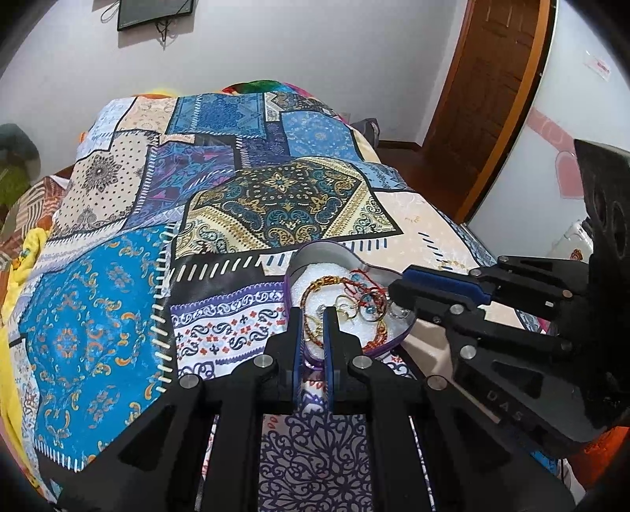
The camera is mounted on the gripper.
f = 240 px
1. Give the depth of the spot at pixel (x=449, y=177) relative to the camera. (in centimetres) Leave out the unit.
174.7
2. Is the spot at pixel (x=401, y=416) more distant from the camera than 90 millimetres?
no
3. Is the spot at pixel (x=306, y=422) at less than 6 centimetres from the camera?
no
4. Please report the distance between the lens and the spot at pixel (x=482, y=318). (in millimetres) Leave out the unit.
91
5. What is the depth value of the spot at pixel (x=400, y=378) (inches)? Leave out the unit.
2.8
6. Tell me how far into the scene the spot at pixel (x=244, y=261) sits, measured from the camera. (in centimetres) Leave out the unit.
20.4
